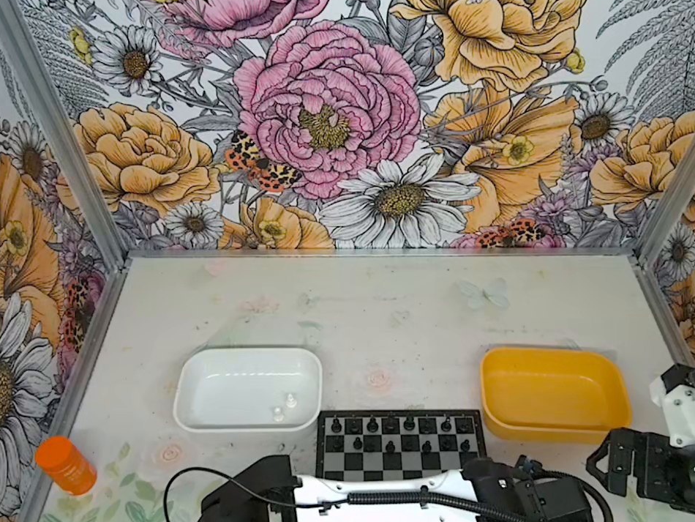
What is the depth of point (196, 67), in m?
0.965
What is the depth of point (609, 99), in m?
1.019
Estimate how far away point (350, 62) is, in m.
0.964
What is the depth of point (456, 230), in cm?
125.9
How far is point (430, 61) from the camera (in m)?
0.966
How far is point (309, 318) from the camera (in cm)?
114.0
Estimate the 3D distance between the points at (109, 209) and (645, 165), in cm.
111.9
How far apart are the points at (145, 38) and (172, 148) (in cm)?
21.3
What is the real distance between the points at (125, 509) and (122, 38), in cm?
76.8
